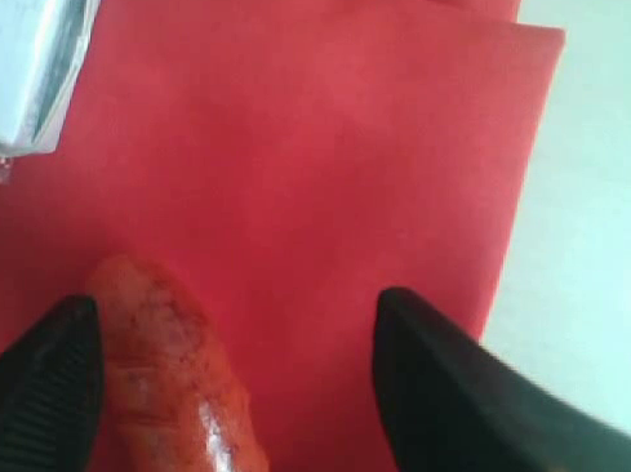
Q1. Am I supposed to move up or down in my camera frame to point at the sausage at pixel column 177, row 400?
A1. down

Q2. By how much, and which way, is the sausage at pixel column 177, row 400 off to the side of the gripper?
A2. left: 1.2 cm

